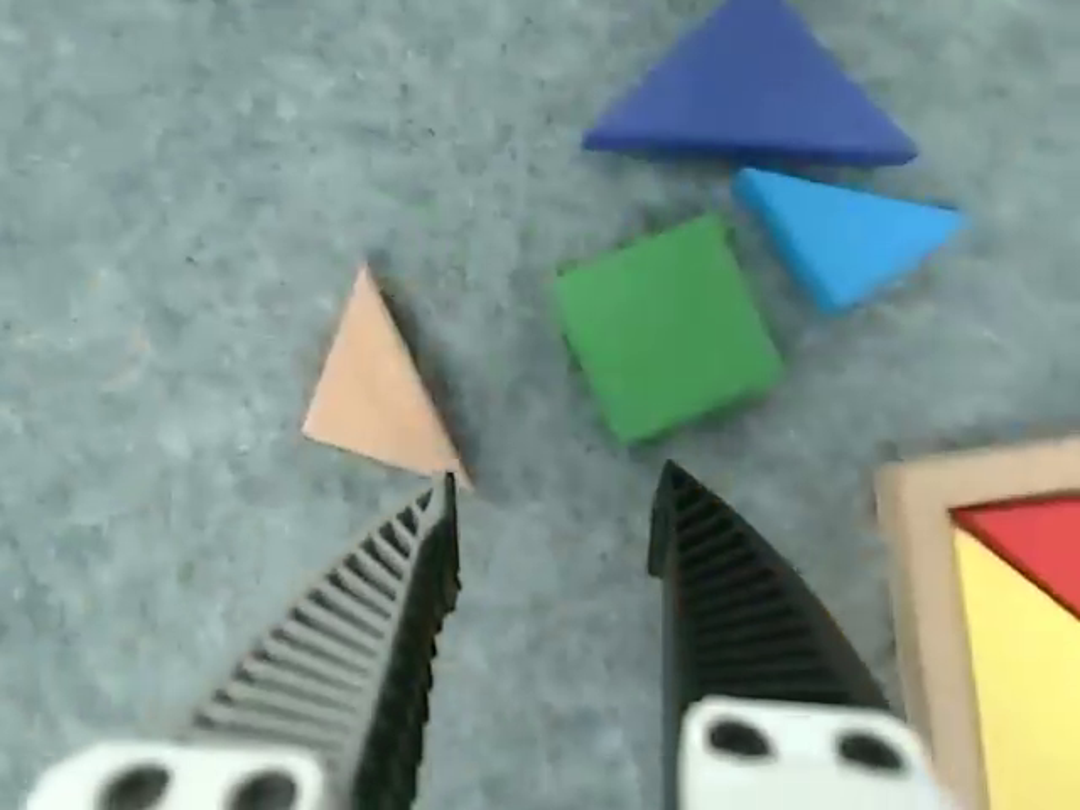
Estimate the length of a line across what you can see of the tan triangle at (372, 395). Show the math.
Real size ~ 2.4 cm
Edge pixels: (303, 429), (417, 374)
Size in the image = sqrt((417 - 303)**2 + (429 - 374)**2) = 127 px
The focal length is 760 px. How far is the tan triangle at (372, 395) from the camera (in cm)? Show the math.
Depth = focal length * real size / size in the image = 760 * 2.4 / 127 = 14.4 cm
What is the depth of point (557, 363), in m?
0.157
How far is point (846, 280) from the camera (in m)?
0.151
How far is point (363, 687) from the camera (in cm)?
8.2
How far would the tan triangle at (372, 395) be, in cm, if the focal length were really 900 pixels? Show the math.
Depth = focal length * real size / size in the image = 900 * 2.4 / 127 = 17.0 cm
